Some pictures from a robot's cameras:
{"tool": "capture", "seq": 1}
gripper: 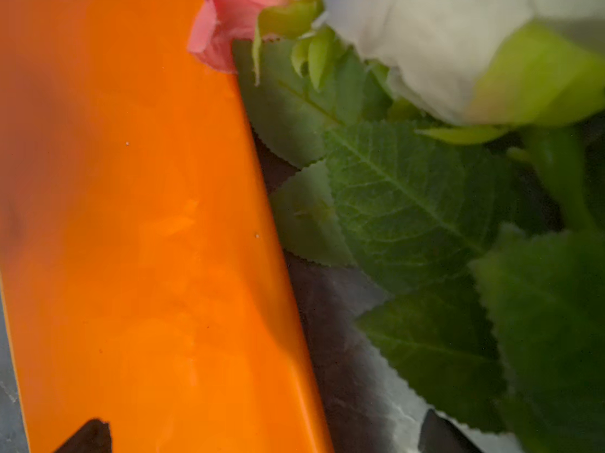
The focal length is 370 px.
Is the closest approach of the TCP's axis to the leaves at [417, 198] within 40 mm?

No

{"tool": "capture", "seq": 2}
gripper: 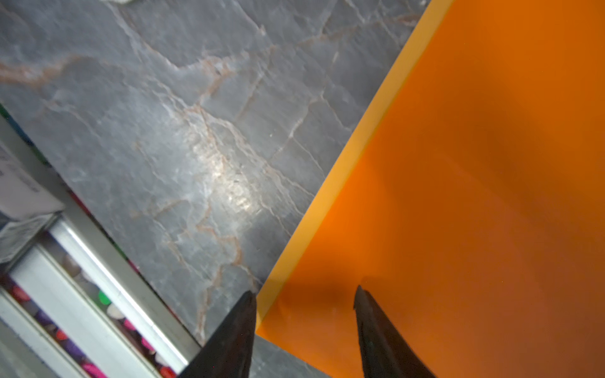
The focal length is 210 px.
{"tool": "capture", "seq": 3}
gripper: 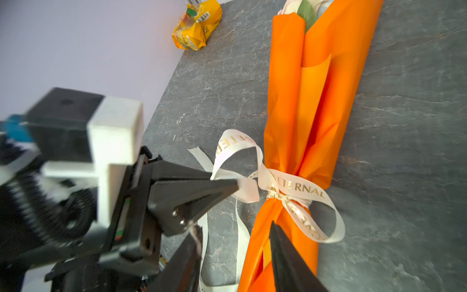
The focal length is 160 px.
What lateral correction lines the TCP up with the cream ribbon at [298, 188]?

80 mm to the right

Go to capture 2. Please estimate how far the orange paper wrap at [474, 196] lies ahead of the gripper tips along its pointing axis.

19 mm

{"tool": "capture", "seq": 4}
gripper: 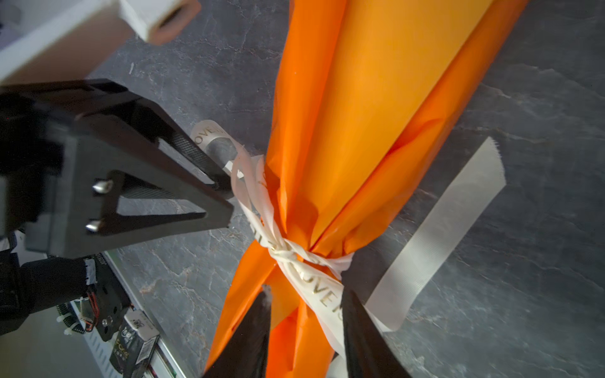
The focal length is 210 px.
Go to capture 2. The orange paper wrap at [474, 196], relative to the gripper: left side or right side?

Right

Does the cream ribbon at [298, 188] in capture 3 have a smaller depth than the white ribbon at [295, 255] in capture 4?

No

